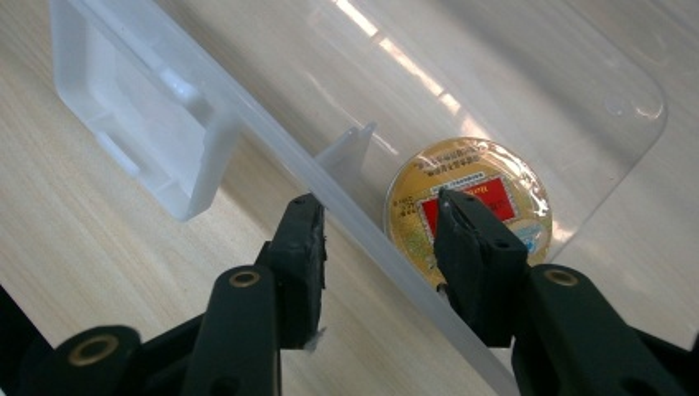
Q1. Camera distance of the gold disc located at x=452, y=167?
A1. 15.2 centimetres.

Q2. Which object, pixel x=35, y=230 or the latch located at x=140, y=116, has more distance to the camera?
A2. Pixel x=35, y=230.

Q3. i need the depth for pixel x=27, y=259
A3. 16.5 centimetres.

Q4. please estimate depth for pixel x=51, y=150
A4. 17.3 centimetres.

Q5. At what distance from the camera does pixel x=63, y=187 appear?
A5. 17.1 centimetres.

